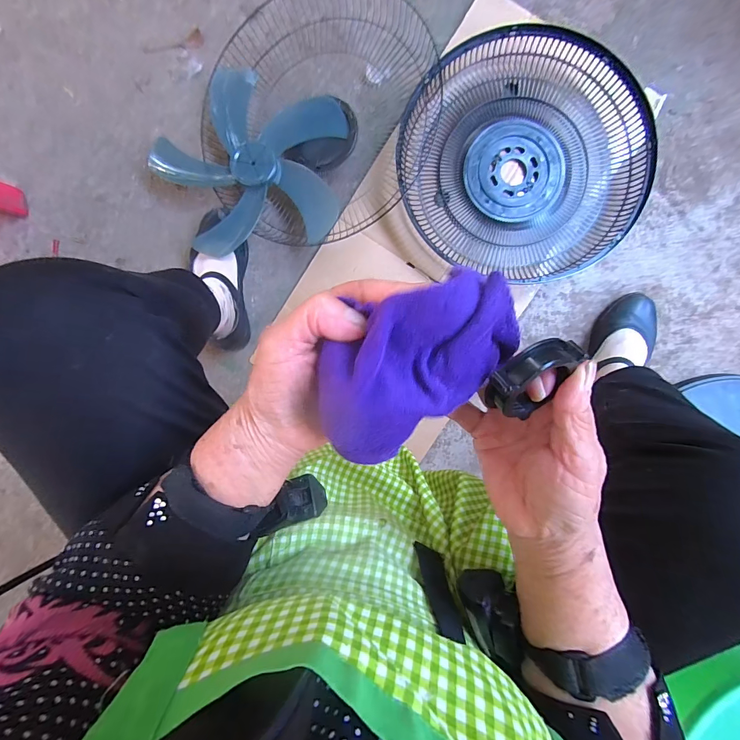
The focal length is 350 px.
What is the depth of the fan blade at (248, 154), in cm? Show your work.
Opposite edges: (156, 140), (345, 139)
True span ≈ 32.3 cm
Span in pixels = sqrt((345 - 156)^2 + (140 - 139)^2) = 189 px
Distance = focal length * true span / span in pixels = 350 * 32.3 / 189 = 59.8 cm
